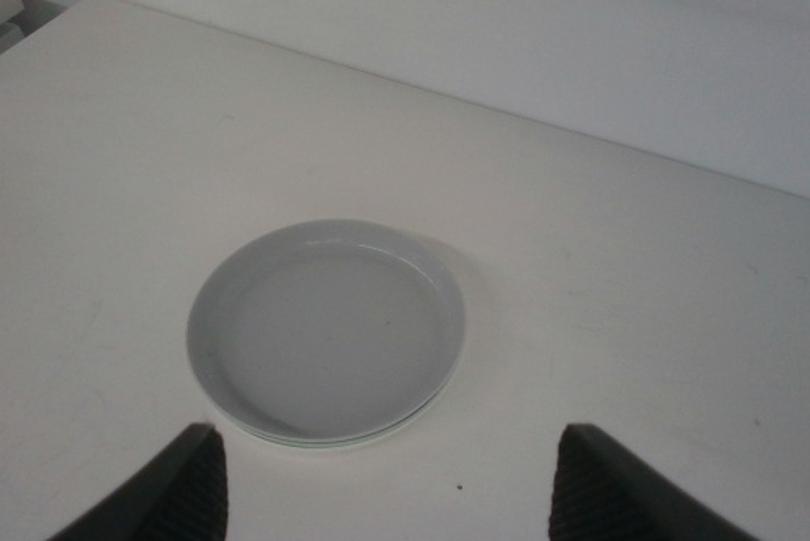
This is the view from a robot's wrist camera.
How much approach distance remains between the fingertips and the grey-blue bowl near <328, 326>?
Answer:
0.361 meters
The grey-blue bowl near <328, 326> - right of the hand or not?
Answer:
no
